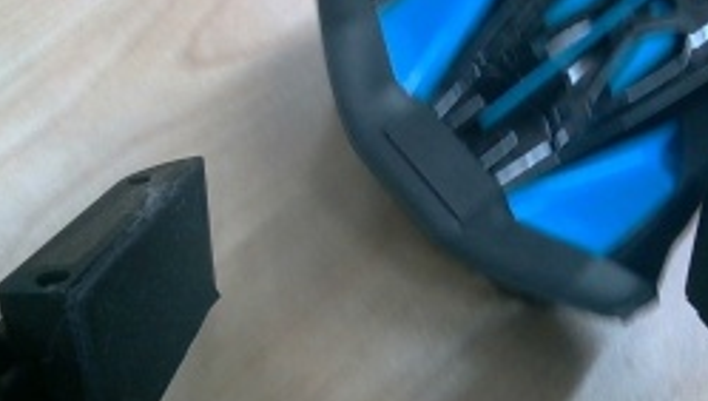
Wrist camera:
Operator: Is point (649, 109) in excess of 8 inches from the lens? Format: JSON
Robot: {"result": false}
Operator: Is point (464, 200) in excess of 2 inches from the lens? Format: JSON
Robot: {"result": true}
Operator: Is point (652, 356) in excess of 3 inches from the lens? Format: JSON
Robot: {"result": true}
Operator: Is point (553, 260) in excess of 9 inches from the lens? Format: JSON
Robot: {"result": false}
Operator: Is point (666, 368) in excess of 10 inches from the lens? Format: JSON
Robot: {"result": false}
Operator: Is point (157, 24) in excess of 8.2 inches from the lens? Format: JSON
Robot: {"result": false}
